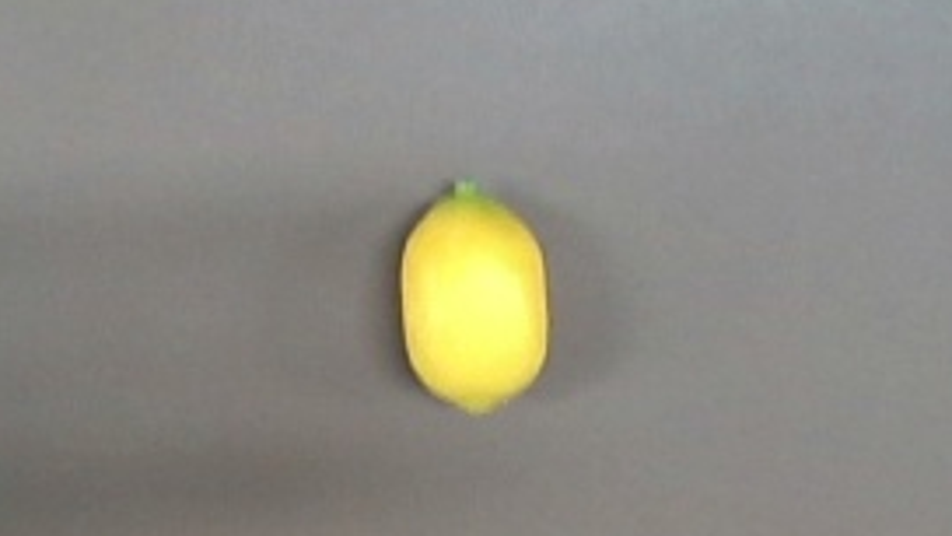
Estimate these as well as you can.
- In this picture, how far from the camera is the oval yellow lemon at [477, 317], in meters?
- Looking through the camera, the oval yellow lemon at [477, 317] is about 0.533 meters away.
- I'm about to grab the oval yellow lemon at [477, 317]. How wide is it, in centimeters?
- The true width of the oval yellow lemon at [477, 317] is 5.6 centimeters.
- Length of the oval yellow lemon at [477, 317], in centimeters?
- The object referred to as the oval yellow lemon at [477, 317] is roughly 9.2 centimeters long.
